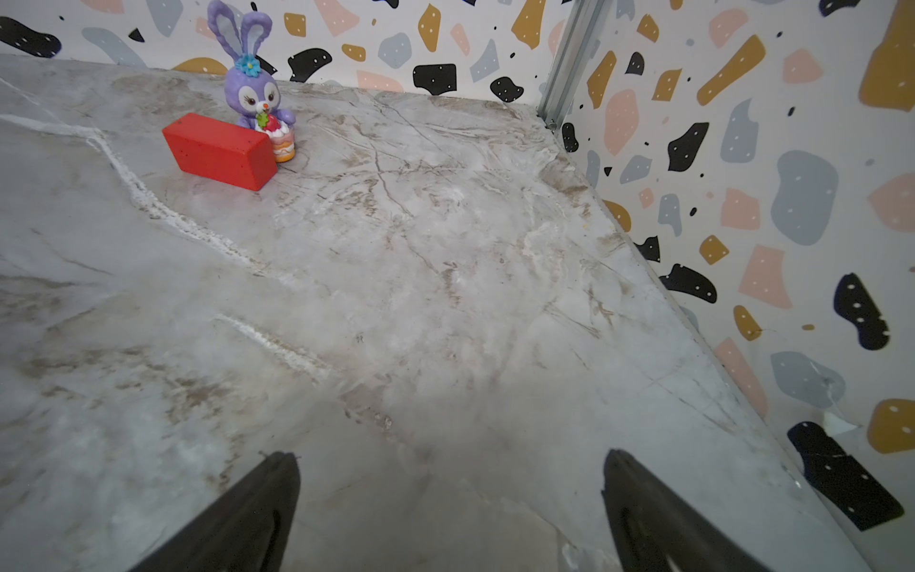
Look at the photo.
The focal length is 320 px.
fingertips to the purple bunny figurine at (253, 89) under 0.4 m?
yes
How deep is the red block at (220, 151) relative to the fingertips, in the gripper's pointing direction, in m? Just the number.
0.165
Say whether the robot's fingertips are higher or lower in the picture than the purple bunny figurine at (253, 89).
lower
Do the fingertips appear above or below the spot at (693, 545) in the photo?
above
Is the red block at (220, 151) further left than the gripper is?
yes
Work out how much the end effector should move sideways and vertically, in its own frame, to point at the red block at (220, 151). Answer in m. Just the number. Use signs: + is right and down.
-0.156, -0.066
